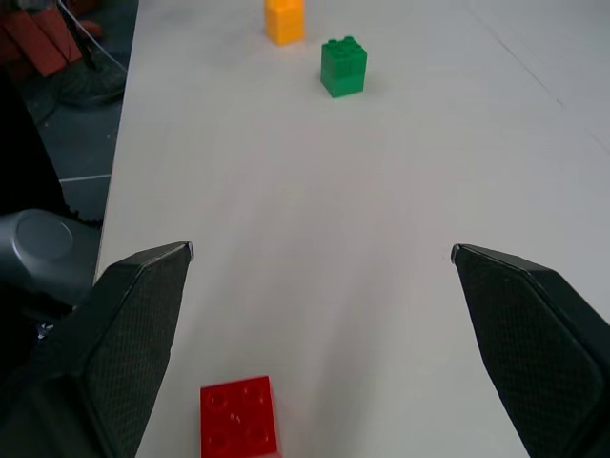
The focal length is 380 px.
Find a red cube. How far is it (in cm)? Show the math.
Position in the image: (238, 417)
Edge pixels: (201, 418), (274, 416)
Size in the image = √((274 - 201)² + (418 - 416)²) = 73 px
Actual size ≈ 3.0 cm
Depth = focal length × actual size / size in the image = 380 × 3.0 / 73 = 15.6 cm
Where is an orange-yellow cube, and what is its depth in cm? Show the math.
Position in the image: (282, 13)
Edge pixels: (265, 22), (302, 22)
Size in the image = 302 - 265 = 37 px
Actual size ≈ 4.0 cm
Depth = focal length × actual size / size in the image = 380 × 4.0 / 37 = 41.1 cm
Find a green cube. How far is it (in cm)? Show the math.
Position in the image: (344, 57)
Edge pixels: (342, 95), (345, 37)
Size in the image = √((345 - 342)² + (95 - 37)²) = 58 px
Actual size ≈ 4.9 cm
Depth = focal length × actual size / size in the image = 380 × 4.9 / 58 = 32.1 cm
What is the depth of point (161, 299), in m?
0.08
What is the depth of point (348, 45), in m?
0.33
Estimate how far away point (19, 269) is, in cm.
37.3
